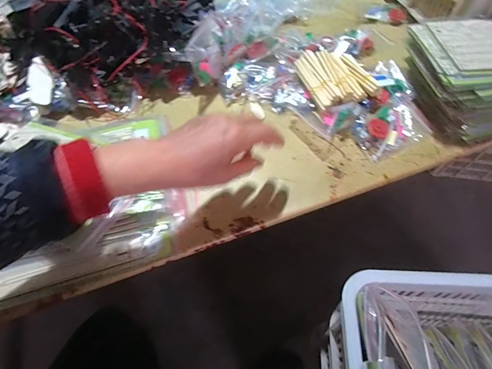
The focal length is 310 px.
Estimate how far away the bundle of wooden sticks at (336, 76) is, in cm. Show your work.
Edge pixels: (300, 80), (376, 80)
True size ≈ 11.9 cm
Size in the image = 376 − 300 = 76 px
Depth = focal length × true size ÷ size in the image = 310 × 11.9 ÷ 76 = 48.5 cm
